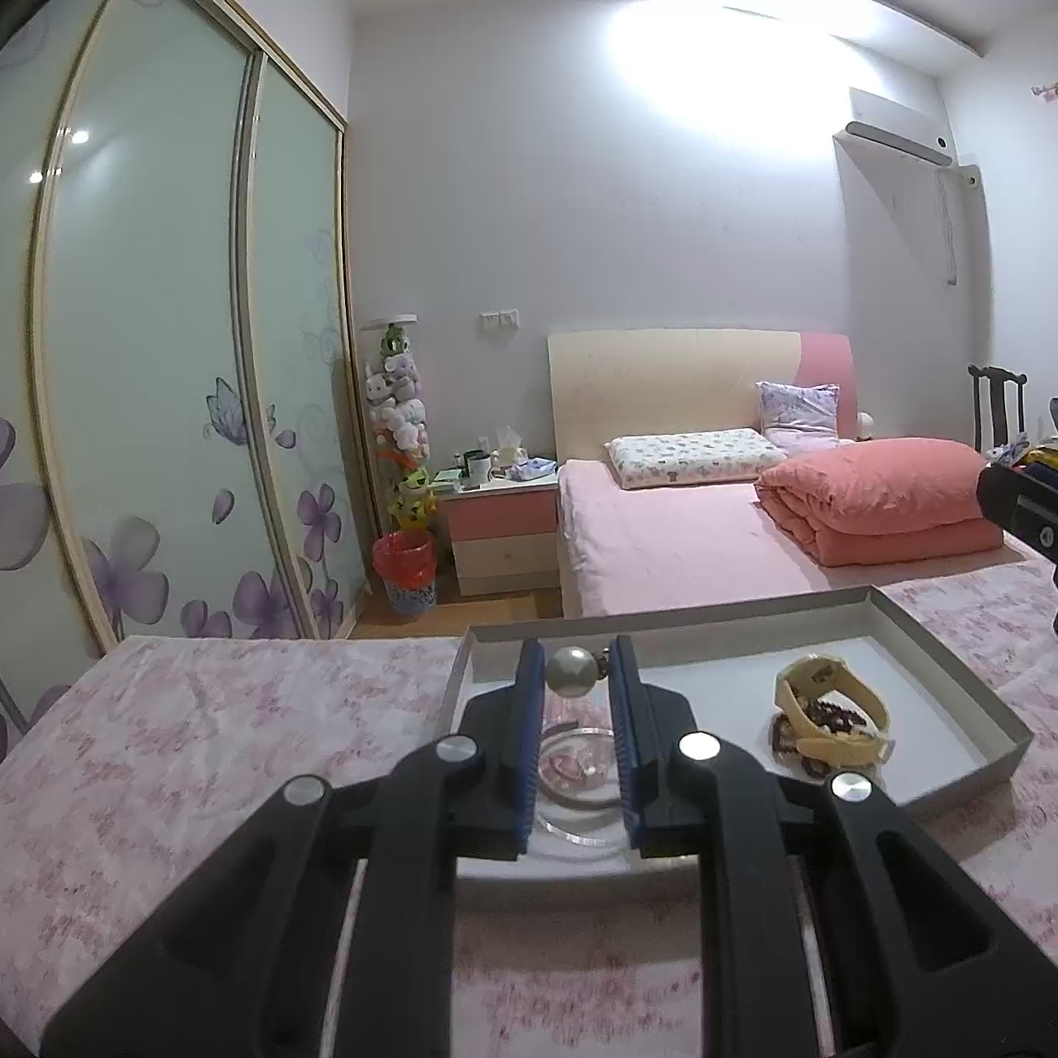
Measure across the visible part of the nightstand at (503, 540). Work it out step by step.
True size ≈ 46.1 cm
Opposite edges: (497, 478), (509, 591)
Size in pixels = √((509 - 497)² + (591 - 478)²) = 114 px
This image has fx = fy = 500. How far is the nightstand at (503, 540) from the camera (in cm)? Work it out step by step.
Distance = focal length × true size / size in pixels = 500 × 46.1 / 114 = 202.2 cm
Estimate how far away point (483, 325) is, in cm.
200.9
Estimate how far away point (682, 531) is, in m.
1.393
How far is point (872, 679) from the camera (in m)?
0.296
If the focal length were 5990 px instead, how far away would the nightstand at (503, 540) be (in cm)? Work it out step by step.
Distance = focal length × true size / size in pixels = 5990 × 46.1 / 114 = 2422.3 cm
